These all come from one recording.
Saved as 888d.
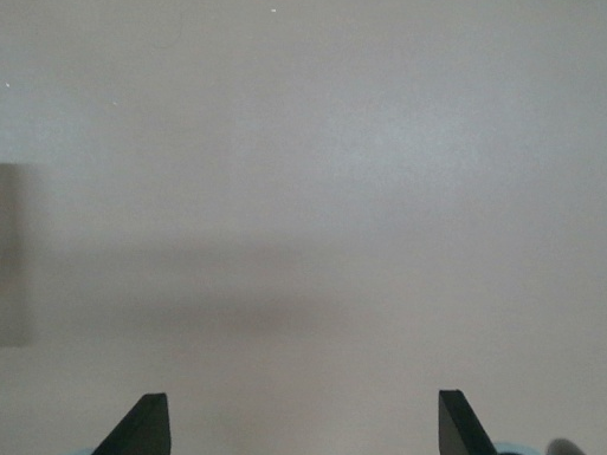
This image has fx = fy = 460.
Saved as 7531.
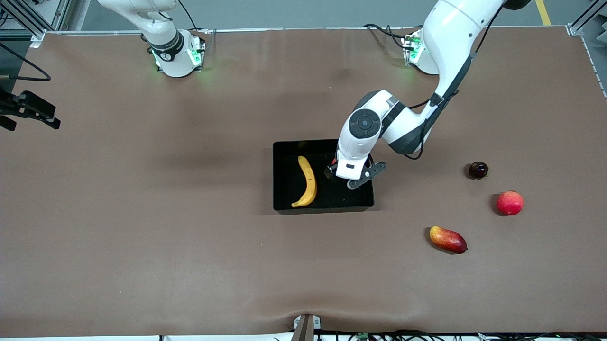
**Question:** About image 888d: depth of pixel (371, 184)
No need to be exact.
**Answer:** 0.61 m

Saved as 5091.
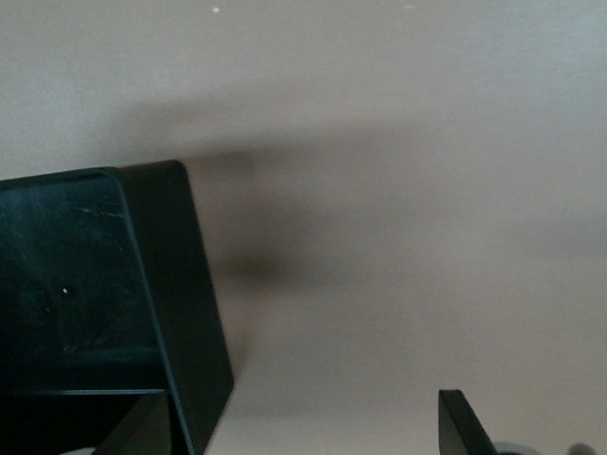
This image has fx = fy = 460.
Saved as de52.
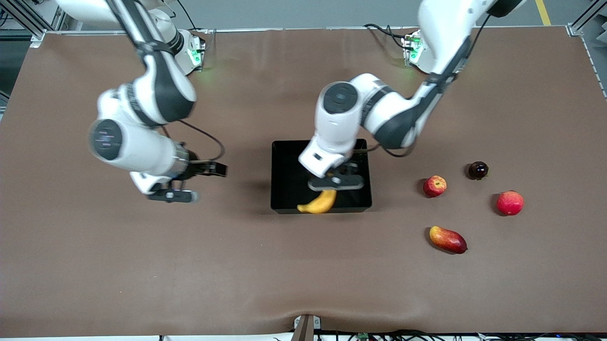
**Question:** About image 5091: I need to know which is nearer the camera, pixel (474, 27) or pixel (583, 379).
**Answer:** pixel (474, 27)

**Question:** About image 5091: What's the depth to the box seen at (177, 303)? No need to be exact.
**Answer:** 0.33 m

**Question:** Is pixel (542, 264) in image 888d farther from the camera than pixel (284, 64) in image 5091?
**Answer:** yes

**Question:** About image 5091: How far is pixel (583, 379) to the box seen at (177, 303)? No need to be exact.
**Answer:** 0.33 m

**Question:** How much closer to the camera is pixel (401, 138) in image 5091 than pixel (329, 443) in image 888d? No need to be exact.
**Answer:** 0.31 m

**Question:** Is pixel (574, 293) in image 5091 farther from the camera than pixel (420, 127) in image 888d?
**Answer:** no

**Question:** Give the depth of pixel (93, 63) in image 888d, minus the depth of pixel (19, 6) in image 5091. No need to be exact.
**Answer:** 0.23 m

